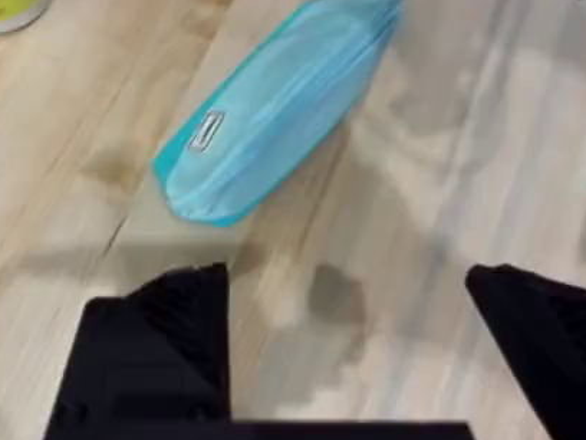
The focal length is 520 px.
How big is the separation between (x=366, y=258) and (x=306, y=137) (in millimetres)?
114

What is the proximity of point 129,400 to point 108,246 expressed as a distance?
293 mm

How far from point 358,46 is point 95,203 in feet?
0.715

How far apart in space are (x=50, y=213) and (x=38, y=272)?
45 millimetres

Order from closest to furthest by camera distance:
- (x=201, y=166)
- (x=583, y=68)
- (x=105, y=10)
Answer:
1. (x=201, y=166)
2. (x=105, y=10)
3. (x=583, y=68)

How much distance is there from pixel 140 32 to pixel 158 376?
0.372 meters

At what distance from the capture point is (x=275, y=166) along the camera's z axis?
36.9 centimetres

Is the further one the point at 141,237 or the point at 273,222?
the point at 273,222

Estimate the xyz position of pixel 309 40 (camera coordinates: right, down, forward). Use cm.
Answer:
(1.0, -12.1, 36.2)

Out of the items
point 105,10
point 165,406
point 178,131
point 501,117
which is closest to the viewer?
point 165,406

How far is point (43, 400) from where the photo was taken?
1.134 feet

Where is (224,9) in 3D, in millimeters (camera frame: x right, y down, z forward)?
(-58, -177, 443)

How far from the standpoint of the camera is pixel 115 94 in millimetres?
402

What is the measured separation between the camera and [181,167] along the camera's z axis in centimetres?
35.9

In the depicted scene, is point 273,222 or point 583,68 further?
point 583,68

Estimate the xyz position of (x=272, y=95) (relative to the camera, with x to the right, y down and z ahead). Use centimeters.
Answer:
(-1.4, -7.9, 33.6)

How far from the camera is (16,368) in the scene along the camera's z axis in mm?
345

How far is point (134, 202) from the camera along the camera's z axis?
389 millimetres

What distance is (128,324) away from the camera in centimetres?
12.6

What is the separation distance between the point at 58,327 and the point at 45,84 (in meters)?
0.186

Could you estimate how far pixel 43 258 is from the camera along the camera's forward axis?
1.193 ft

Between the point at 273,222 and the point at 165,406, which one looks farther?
the point at 273,222

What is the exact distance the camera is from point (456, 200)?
0.462 meters
